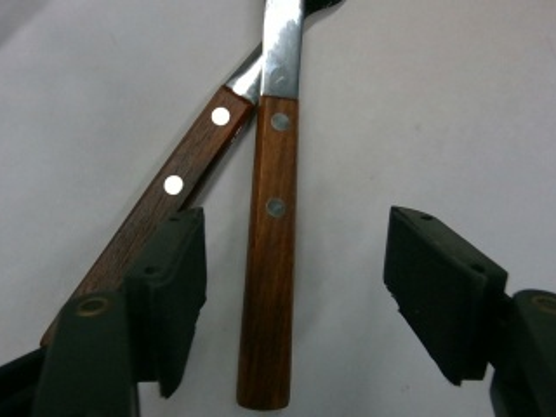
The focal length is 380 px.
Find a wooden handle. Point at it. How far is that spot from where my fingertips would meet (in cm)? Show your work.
Where the fingertips would meet: pixel (299, 234), depth ≈ 11.4 cm
Wooden handle: pixel (263, 377), depth ≈ 11.3 cm
Ahead = object depth - fingertip depth = 11.3 - 11.4 = -0.1 cm
Right of the fingertips ≈ -1.1 cm
Down from the fingertips ≈ 4.3 cm
Total distance = sqrt(ahead^2 + right^2 + down^2) = sqrt((-0.1)^2 + (-1.1)^2 + 4.3^2) = 4.4 cm
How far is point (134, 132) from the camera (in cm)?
12.8
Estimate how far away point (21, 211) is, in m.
0.121
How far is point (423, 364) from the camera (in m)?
0.127
